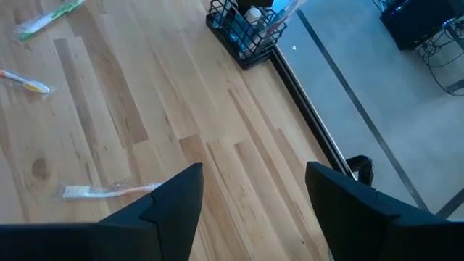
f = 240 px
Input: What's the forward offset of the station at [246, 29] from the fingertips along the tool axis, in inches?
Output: 16.5 inches
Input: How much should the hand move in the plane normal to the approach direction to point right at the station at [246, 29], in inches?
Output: right by 0.4 inches, then up by 3.2 inches
